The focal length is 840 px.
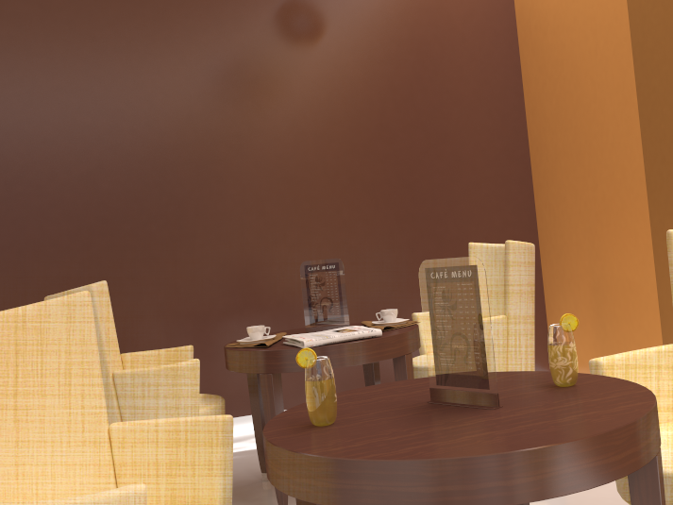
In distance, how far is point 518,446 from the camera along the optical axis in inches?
58.5

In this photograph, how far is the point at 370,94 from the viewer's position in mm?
5319

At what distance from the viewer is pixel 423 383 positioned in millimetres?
2236

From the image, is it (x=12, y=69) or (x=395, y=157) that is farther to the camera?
(x=395, y=157)

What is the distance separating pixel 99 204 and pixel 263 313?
1160 mm

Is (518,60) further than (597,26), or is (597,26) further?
(518,60)

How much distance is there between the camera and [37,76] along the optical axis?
15.9 ft

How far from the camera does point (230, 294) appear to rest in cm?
513

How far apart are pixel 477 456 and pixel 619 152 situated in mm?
3113

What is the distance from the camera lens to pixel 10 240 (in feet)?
15.7

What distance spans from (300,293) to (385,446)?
3640 mm

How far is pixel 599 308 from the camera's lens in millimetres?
4631

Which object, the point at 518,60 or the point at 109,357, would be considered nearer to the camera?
the point at 109,357

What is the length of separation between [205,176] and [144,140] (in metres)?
0.41

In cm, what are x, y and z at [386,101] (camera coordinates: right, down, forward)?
(32, -97, 533)

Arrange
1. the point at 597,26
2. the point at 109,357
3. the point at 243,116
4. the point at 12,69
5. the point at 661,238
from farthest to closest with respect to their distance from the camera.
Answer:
the point at 243,116 → the point at 12,69 → the point at 597,26 → the point at 661,238 → the point at 109,357

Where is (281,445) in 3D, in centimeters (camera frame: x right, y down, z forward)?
(-11, 39, 171)

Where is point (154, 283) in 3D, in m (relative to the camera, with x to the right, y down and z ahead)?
(-1.07, 0.18, 5.02)

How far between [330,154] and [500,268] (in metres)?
1.47

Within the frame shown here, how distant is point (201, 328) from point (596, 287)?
2.33 metres

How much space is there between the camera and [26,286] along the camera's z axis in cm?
481

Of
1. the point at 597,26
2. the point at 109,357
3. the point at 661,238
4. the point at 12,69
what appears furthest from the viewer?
the point at 12,69

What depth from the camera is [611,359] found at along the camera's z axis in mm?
2351
